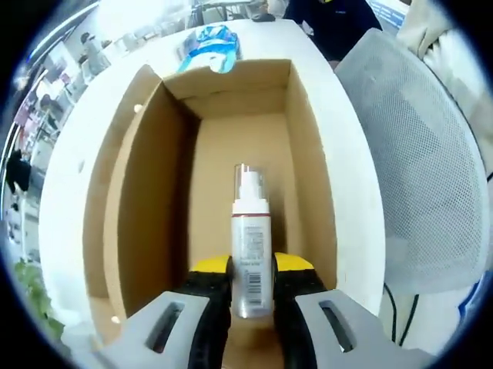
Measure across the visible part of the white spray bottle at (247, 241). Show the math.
True span ≈ 2.8 cm
Edges: (231, 242), (271, 241)
Apparent span = sqrt((271 - 231)^2 + (242 - 241)^2) = 40 px
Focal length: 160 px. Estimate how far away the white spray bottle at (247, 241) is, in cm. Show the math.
Depth = focal length * true span / apparent span = 160 * 2.8 / 40 = 11.2 cm
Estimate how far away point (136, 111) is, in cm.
18.4
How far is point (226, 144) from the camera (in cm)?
20.6
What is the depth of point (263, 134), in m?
0.208
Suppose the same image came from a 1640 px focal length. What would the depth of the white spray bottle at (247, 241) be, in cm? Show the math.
Depth = focal length * true span / apparent span = 1640 * 2.8 / 40 = 114.8 cm
